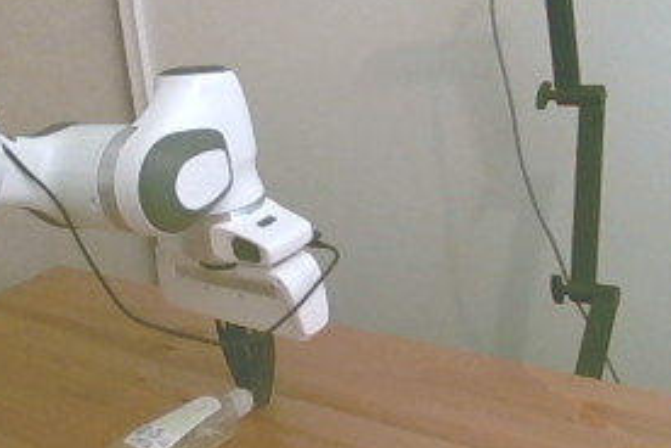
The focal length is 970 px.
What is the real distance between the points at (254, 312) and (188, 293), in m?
0.09
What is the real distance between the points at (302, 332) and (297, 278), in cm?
5.0
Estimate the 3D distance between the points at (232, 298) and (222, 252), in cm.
6.6
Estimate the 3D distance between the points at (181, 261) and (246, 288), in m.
0.09
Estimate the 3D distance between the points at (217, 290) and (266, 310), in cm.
6.3
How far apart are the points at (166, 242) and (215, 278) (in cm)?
6.8
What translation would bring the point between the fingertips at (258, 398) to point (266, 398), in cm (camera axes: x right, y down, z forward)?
0.6, -0.4, -1.6
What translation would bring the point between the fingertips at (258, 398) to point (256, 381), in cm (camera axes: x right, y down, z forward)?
-0.4, -2.3, -2.5
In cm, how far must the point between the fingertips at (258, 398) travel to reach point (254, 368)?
4.6
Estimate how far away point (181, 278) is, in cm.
97.3
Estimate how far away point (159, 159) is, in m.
0.79
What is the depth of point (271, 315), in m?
0.89
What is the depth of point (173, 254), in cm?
96.8
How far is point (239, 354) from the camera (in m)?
0.96
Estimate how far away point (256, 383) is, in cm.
95.3
